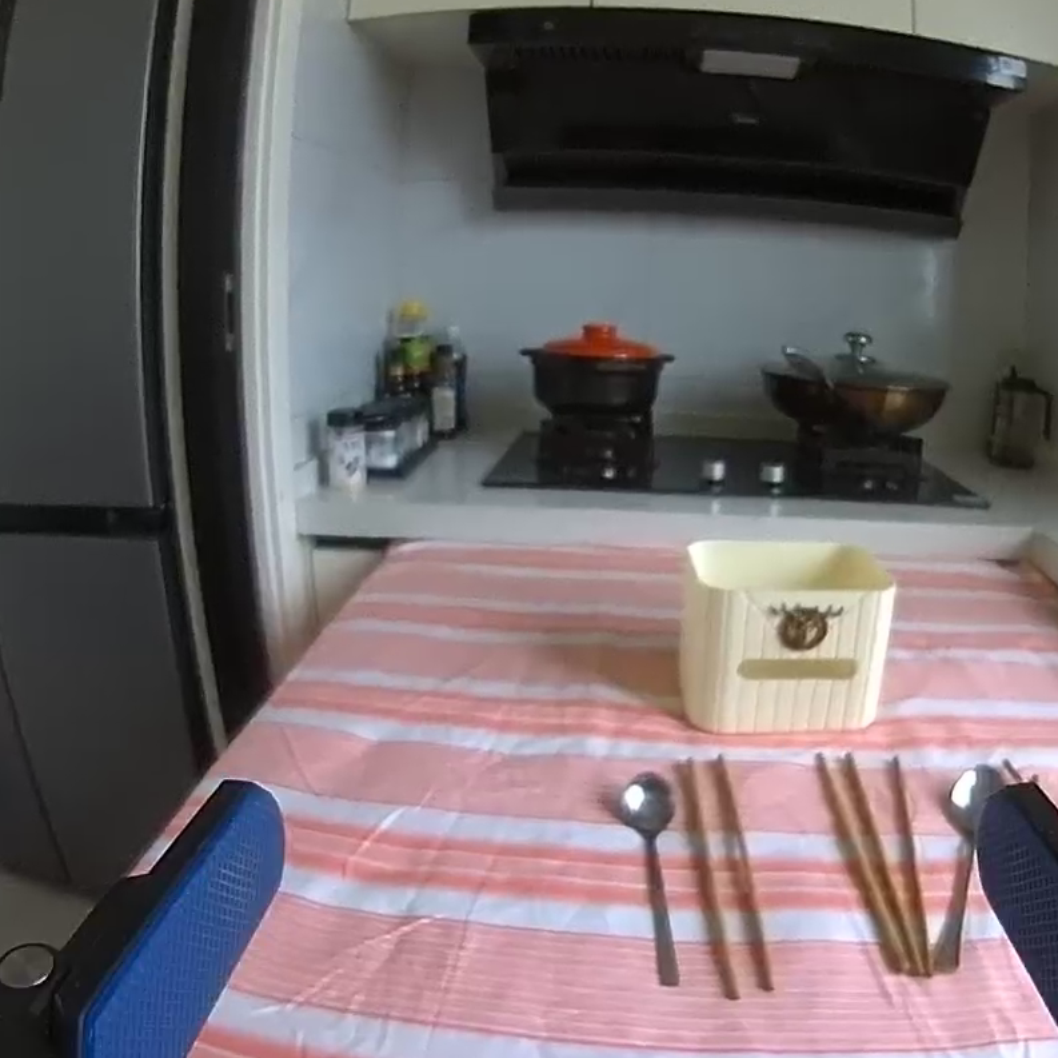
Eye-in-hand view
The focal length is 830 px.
Input: So which is further, the cream utensil box @ x=779, y=625 or the fridge?
Output: fridge
Input: Determine the physical width of the cream utensil box @ x=779, y=625. (in cm) Just the number.
Output: 16.7
Input: Measure the fridge @ x=2, y=395 to the spoon @ x=646, y=799, straight line. (in cm) Just the number.
Output: 113.0
Input: distance from camera to the spoon @ x=646, y=799? (in cm) Just the number.
Output: 56.3
